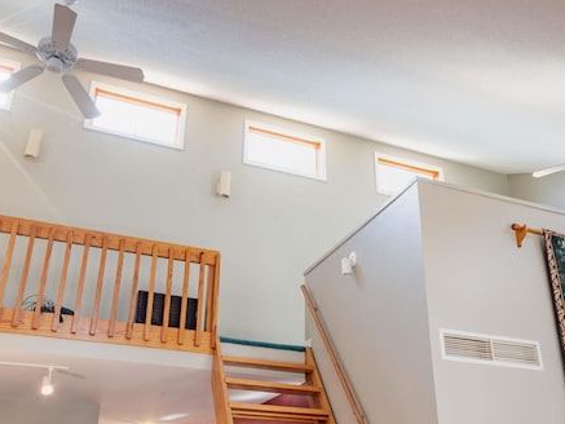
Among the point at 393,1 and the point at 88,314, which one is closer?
the point at 393,1

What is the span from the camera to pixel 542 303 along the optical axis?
4.17 m

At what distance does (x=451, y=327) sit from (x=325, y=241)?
3.94 meters

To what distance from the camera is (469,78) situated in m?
5.55

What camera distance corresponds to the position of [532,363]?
3907mm

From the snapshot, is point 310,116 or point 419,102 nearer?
point 419,102

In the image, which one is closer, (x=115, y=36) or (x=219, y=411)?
(x=219, y=411)

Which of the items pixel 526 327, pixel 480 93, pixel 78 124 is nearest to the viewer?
pixel 526 327

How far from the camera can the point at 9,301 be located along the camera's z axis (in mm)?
6014

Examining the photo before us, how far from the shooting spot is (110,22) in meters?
5.94

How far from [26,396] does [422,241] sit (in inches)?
181

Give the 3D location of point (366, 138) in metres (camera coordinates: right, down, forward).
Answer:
(1.26, -1.09, 8.47)

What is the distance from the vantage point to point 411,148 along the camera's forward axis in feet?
28.1

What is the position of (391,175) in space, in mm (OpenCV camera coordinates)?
(1647, -557, 8559)

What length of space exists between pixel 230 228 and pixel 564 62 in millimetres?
4146

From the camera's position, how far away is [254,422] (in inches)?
238

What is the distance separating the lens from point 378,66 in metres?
5.78

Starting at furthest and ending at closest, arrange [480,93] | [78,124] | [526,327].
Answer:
[78,124]
[480,93]
[526,327]

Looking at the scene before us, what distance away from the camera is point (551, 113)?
596 centimetres

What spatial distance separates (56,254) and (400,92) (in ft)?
13.9

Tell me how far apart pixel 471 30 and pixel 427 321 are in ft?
7.92

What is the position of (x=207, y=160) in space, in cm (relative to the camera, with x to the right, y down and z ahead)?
(-98, -67, 744)

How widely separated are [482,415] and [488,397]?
13cm
